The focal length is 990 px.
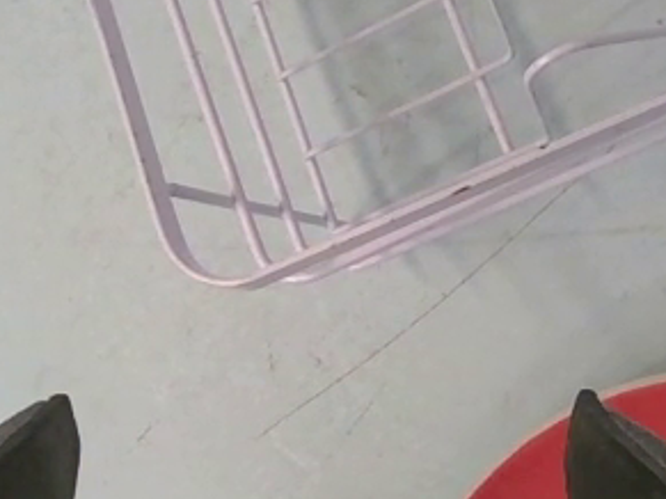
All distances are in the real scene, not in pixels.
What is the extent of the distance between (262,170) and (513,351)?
0.113 meters

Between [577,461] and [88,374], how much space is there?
272mm

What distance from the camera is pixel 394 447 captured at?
0.334 m

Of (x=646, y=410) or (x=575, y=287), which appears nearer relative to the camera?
(x=646, y=410)

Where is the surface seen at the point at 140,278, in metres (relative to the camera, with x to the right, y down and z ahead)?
(-0.074, 0.012, 0.377)

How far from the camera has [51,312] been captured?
15.31 inches

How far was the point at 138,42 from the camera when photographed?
0.393 meters

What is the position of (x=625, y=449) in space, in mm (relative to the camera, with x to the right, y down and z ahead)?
(36, 25, 119)

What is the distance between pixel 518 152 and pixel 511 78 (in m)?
0.028

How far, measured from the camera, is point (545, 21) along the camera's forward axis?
33.8cm

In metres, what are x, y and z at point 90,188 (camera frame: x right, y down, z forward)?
(-0.096, -0.023, 0.391)

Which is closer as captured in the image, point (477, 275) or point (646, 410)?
point (646, 410)

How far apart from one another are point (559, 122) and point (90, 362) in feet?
0.642

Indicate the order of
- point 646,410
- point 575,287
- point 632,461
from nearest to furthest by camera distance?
point 632,461
point 646,410
point 575,287

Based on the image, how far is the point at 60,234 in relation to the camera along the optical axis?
393 mm

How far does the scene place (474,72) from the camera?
13.39 inches

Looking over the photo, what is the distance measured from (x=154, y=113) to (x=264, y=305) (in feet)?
0.294

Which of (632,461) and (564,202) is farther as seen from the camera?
(564,202)

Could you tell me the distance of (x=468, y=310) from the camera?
13.08 inches

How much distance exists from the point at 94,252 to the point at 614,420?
28.8cm

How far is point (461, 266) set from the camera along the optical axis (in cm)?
33.5

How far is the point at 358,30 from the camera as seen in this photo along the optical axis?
14.20 inches

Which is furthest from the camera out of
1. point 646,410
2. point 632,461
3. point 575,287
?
point 575,287
